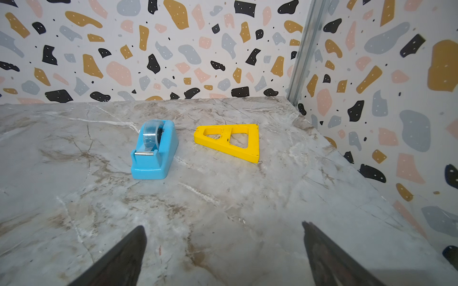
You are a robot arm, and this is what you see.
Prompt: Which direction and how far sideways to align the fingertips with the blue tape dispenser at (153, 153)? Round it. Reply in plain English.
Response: It's 10 centimeters to the left.

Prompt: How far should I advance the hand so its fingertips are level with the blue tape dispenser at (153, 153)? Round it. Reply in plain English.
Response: 13 centimeters ahead.

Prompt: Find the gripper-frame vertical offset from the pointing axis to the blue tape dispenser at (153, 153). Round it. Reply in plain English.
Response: It's 3 centimeters down.

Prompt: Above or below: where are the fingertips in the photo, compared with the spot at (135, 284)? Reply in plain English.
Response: The fingertips appear above the spot at (135, 284) in the photo.

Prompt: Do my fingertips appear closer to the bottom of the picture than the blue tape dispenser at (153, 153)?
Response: Yes.

